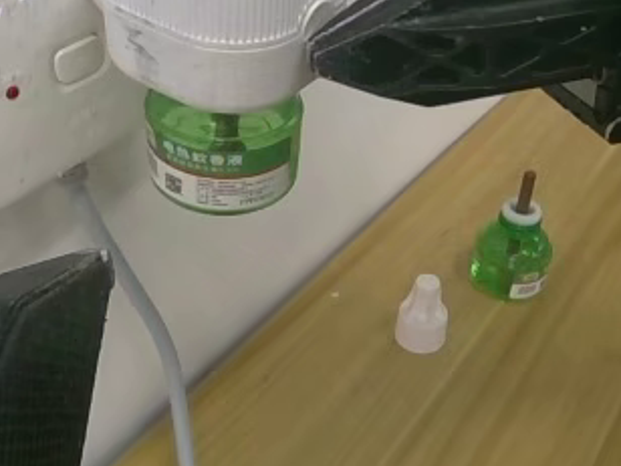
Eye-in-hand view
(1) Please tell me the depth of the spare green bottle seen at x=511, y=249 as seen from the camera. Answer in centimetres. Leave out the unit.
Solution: 43.7
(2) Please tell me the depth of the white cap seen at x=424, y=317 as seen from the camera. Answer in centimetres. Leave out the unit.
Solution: 40.7
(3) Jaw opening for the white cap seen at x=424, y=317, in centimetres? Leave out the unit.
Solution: 2.6
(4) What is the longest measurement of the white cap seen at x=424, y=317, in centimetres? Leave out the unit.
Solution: 4.2
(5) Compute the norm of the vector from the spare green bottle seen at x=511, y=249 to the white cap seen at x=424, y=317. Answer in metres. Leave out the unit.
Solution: 0.069
